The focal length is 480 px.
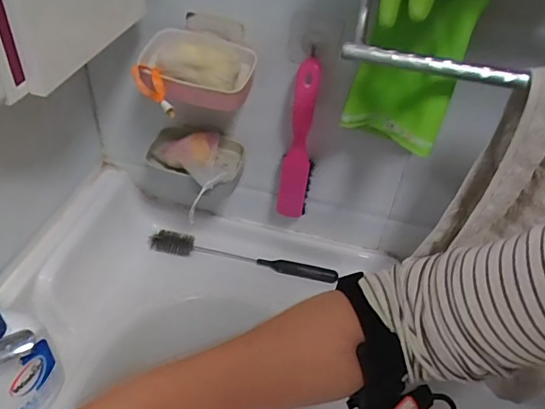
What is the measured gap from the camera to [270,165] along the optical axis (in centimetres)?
68.3

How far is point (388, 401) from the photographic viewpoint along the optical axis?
0.35 metres

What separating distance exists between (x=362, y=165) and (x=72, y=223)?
41.6 centimetres

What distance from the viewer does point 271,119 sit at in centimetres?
63.7

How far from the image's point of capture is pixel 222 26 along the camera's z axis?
56.2cm

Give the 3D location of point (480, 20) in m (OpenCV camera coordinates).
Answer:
(0.196, -0.175, 0.451)

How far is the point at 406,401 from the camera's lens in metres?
0.36

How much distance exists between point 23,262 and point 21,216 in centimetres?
6.3

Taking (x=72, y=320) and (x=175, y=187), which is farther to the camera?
(x=175, y=187)

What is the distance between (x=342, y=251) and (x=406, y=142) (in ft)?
0.93

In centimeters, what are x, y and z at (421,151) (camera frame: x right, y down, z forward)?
(15.3, -5.5, 49.2)

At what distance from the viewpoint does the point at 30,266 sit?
60.9 cm

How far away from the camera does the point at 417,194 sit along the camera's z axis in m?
0.68

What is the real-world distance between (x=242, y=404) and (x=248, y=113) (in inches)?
15.29

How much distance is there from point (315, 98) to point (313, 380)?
1.187 ft

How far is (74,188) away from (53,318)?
7.44 inches

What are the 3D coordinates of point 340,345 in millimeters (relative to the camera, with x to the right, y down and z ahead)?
(47, 99, 334)

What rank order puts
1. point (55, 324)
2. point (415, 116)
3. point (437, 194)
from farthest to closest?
point (437, 194) → point (55, 324) → point (415, 116)

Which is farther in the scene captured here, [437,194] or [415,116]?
[437,194]

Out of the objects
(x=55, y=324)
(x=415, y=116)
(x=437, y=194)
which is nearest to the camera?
(x=415, y=116)

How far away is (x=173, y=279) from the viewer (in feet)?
2.29

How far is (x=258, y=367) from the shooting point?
32.6 centimetres

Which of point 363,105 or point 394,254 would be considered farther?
point 394,254
